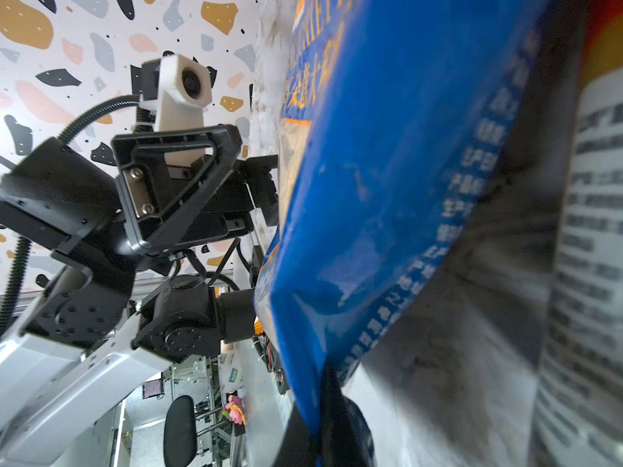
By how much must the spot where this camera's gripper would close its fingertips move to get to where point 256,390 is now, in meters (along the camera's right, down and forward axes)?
(-0.107, 0.233, 0.414)

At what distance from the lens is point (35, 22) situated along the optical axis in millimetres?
363

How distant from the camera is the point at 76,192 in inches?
8.09

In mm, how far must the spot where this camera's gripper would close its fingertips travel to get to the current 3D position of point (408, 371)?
70

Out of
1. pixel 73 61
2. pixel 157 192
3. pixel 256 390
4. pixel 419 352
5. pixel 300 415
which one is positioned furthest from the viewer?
pixel 256 390

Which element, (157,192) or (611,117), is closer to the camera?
(611,117)

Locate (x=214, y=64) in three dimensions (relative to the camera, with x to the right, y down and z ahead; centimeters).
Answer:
(-16.5, -27.3, 45.1)

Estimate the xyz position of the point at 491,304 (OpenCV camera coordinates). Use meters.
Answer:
(0.068, 0.025, 0.098)

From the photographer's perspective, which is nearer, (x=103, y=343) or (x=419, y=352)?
(x=419, y=352)

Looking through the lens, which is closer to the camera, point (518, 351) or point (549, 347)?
point (549, 347)

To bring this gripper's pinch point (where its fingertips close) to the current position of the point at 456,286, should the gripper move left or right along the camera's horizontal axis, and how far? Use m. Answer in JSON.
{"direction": "right", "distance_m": 0.061}

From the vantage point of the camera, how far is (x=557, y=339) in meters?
0.06

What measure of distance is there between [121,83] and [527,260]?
0.56 meters

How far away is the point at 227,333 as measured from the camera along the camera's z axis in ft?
1.09

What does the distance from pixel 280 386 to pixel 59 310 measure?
0.23 m

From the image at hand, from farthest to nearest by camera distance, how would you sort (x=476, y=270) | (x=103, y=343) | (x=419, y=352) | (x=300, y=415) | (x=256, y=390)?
(x=256, y=390) → (x=103, y=343) → (x=419, y=352) → (x=476, y=270) → (x=300, y=415)

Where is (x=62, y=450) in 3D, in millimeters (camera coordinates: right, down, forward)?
(-293, 239, 318)

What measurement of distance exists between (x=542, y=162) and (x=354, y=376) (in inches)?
6.50

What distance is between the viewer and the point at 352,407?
0.09 m

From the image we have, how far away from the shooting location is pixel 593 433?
0.177 feet

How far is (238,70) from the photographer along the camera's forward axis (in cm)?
46.8

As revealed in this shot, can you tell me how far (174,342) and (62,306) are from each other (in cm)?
10.4

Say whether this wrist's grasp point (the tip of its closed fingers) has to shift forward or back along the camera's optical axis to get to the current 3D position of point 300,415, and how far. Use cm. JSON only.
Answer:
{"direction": "back", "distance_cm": 2.5}

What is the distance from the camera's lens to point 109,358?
29.4 cm

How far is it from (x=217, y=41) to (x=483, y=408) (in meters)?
0.54

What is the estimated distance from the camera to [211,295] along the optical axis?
0.35m

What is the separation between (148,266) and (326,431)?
252 millimetres
